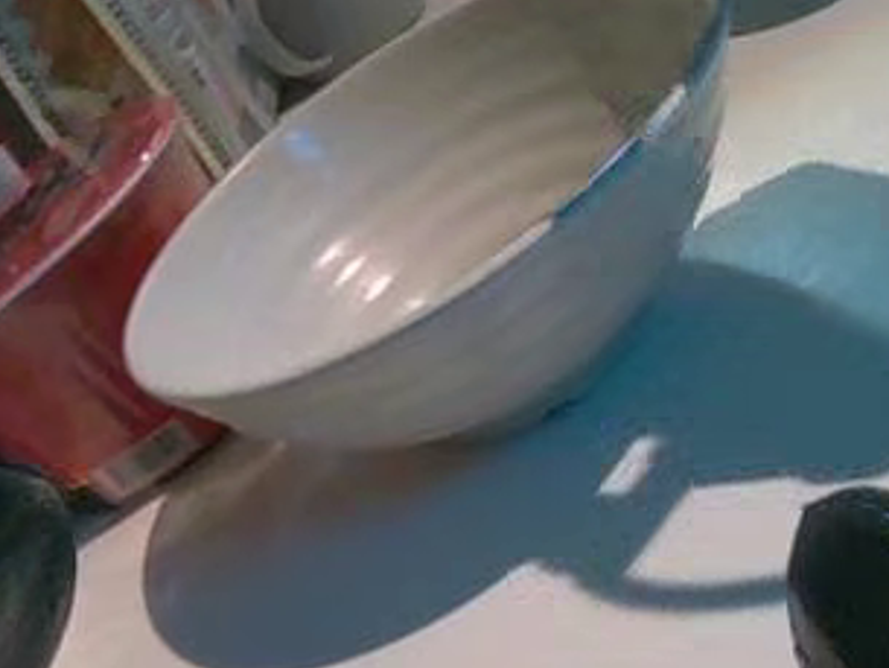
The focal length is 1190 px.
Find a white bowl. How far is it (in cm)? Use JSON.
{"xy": [409, 272], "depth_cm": 34.5}
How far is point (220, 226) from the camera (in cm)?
34.4
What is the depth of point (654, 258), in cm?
25.1
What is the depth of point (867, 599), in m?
0.089
